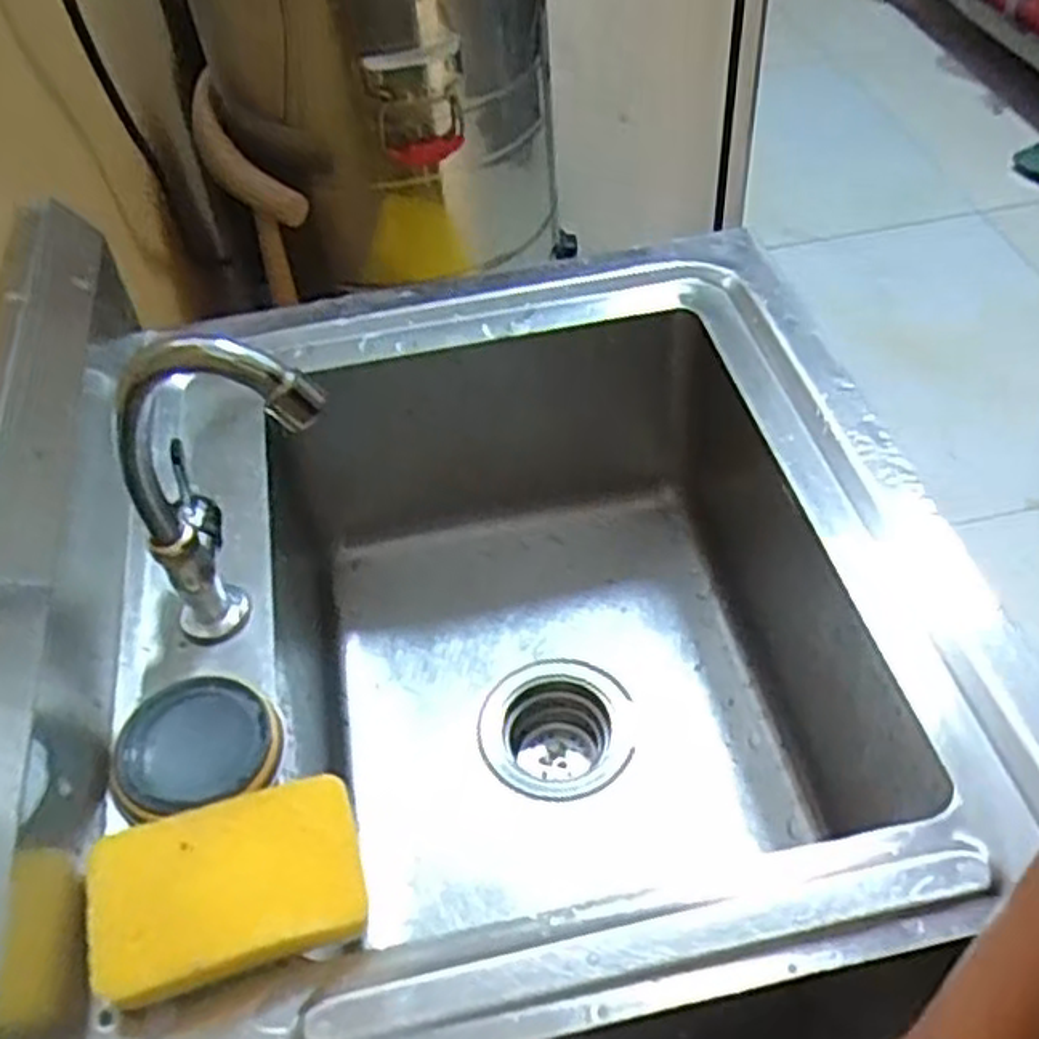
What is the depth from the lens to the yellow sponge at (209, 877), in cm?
43.4
